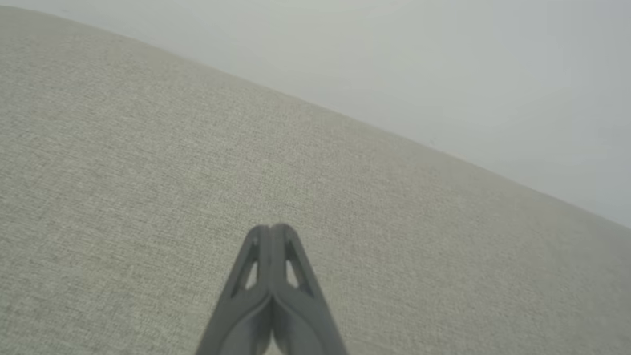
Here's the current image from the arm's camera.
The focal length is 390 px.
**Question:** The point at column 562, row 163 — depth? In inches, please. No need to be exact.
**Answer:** 28 inches

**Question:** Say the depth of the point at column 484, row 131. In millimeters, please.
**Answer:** 686 millimeters

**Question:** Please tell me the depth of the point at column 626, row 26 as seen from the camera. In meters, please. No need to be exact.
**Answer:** 0.59 meters

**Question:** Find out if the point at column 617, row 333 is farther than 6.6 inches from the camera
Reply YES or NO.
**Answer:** YES

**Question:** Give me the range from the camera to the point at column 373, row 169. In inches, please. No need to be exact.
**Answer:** 15 inches

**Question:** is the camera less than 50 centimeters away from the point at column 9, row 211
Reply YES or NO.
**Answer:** YES

